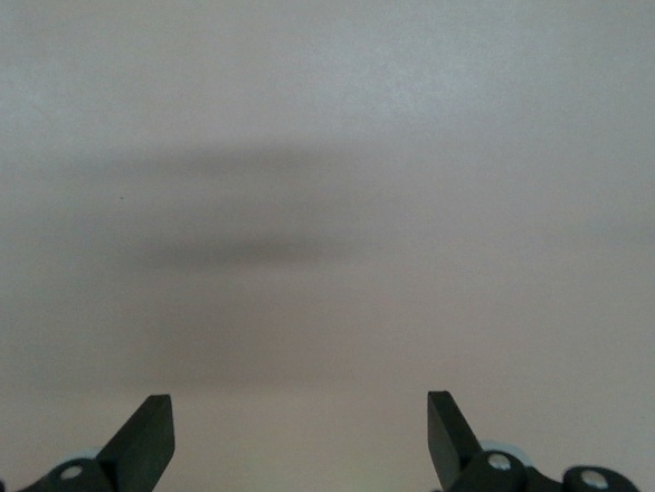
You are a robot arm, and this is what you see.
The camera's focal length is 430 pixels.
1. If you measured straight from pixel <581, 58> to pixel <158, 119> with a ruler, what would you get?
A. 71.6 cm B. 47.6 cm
B. 47.6 cm
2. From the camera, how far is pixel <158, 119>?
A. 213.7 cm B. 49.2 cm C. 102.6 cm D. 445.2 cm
B. 49.2 cm
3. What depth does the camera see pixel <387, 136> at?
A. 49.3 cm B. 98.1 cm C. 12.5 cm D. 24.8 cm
A. 49.3 cm
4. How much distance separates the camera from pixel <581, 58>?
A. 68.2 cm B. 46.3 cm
B. 46.3 cm
